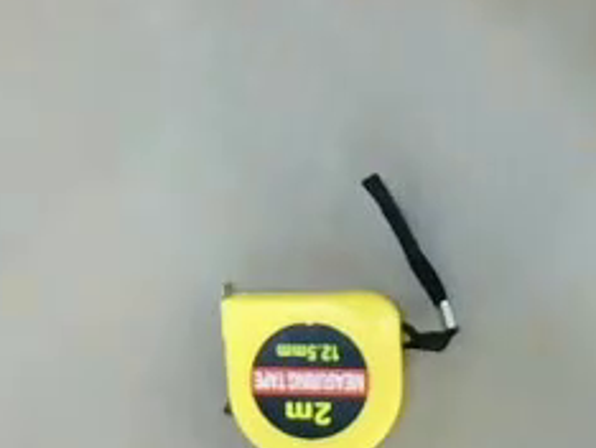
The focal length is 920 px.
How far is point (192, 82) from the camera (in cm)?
31.5
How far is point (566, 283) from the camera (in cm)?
31.6
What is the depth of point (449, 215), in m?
0.32
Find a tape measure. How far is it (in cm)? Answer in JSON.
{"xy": [312, 360], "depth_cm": 29.7}
